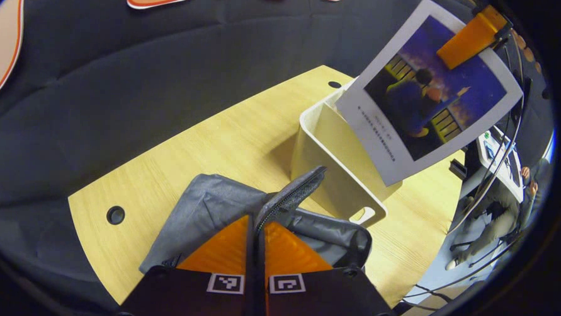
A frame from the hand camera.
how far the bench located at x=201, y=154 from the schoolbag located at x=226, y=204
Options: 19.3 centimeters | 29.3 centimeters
19.3 centimeters
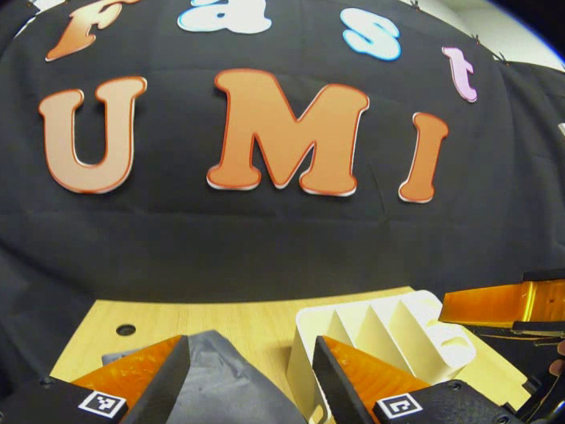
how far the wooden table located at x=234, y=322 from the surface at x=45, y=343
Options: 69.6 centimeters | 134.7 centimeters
69.6 centimeters
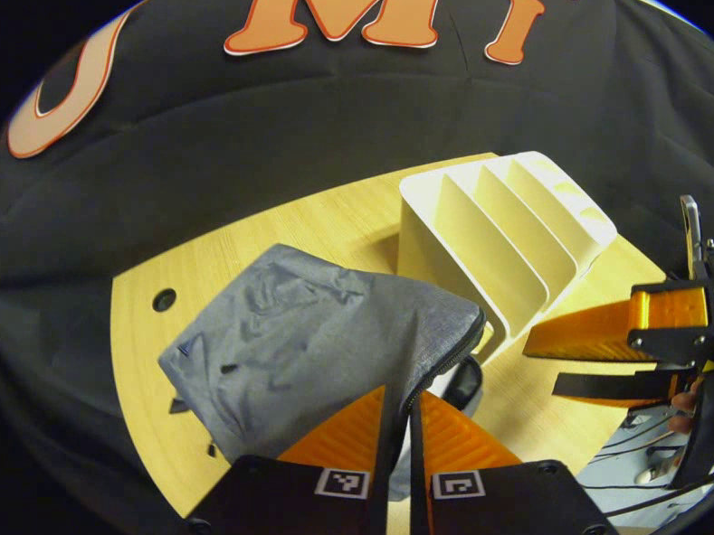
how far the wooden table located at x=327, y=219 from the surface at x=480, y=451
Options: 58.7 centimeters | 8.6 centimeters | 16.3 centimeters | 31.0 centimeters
58.7 centimeters
